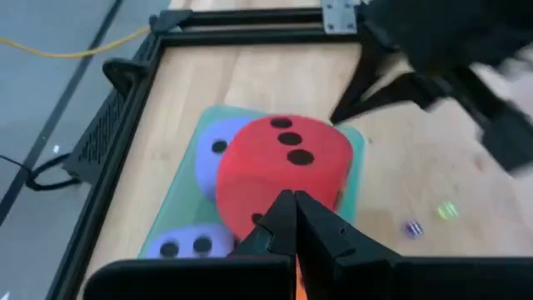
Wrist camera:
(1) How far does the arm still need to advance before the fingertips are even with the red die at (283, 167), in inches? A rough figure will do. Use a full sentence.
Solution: The along-axis distance from the fingertips to the red die at (283, 167) works out to 2 in.
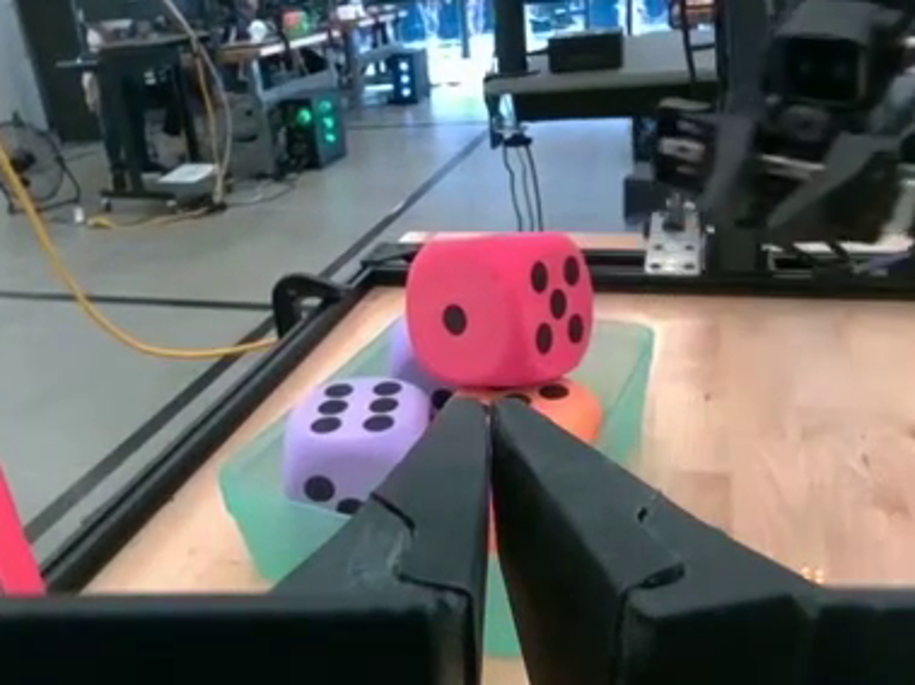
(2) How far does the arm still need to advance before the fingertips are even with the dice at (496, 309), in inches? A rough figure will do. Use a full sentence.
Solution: The along-axis distance from the fingertips to the dice at (496, 309) works out to 11 in.
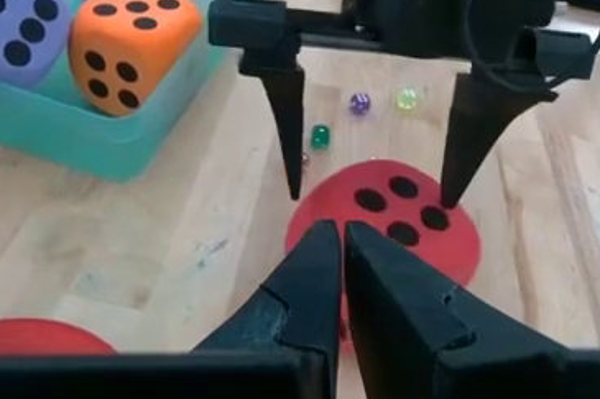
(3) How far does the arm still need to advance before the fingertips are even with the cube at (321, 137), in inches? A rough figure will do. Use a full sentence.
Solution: The along-axis distance from the fingertips to the cube at (321, 137) works out to 12 in.
